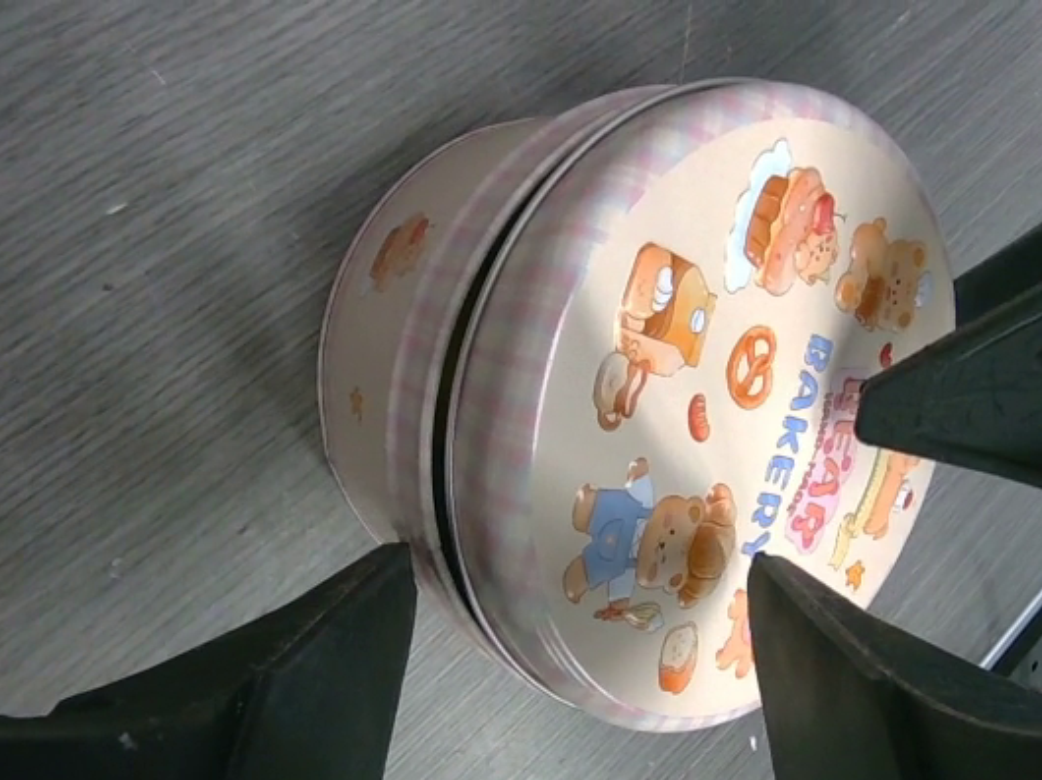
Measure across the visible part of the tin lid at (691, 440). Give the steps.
Actual span ≈ 12.3 cm
Endpoints: (649, 727), (745, 84)
Span in pixels = sqrt((745 - 649)^2 + (727 - 84)^2) = 650 px
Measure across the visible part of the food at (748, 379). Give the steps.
Actual span ≈ 1.6 cm
Endpoints: (745, 409), (754, 327)
Span in pixels = sqrt((754 - 745)^2 + (409 - 327)^2) = 82 px
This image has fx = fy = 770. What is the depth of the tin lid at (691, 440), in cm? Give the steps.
Distance from the camera = focal length * actual span / span in pixels = 770 * 12.3 / 650 = 14.6 cm
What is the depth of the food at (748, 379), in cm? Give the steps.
Distance from the camera = focal length * actual span / span in pixels = 770 * 1.6 / 82 = 15.0 cm
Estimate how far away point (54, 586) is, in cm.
16.3
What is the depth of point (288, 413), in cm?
17.9
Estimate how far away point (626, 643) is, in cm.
14.5
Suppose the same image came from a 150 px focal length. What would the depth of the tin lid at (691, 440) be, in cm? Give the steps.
Distance from the camera = focal length * actual span / span in pixels = 150 * 12.3 / 650 = 2.8 cm
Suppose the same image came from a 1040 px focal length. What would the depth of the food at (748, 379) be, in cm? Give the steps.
Distance from the camera = focal length * actual span / span in pixels = 1040 * 1.6 / 82 = 20.3 cm
